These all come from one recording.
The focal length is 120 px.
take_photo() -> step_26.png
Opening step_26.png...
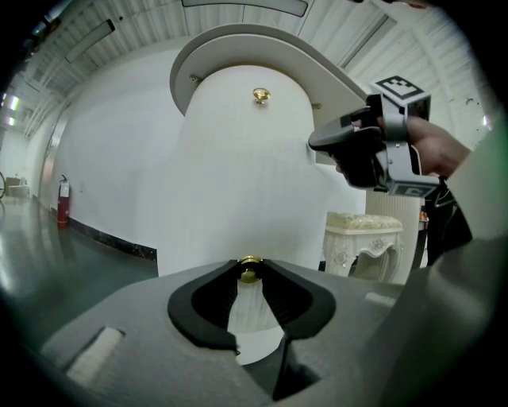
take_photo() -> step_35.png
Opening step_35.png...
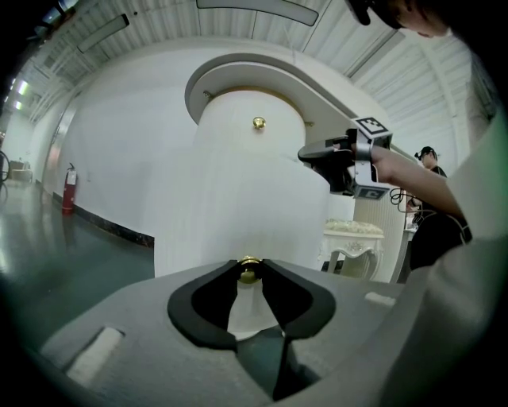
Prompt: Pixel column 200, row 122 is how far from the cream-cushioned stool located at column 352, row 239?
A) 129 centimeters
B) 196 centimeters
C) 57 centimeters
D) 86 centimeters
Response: C

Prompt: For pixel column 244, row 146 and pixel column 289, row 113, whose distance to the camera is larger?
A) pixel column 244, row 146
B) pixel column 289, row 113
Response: B

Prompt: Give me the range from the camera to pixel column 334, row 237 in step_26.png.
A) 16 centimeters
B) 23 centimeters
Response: B

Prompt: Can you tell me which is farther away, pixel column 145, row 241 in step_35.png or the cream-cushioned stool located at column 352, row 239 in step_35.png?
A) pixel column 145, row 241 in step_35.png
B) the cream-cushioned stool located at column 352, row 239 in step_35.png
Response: A

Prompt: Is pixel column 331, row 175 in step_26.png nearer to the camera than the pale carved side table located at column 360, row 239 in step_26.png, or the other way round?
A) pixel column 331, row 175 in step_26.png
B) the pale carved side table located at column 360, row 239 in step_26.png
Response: B

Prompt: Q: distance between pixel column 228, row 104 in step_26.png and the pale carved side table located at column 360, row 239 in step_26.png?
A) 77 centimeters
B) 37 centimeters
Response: B

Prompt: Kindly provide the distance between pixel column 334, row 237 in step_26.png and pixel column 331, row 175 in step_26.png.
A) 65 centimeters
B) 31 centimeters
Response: A

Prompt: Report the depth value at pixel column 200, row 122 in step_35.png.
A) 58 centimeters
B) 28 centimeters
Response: B

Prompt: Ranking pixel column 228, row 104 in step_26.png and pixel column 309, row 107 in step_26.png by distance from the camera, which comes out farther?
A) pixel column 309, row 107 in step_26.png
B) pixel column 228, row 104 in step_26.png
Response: A

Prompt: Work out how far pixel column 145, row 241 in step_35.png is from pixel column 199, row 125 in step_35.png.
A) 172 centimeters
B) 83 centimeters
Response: B

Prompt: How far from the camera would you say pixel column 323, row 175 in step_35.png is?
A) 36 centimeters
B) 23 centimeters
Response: B

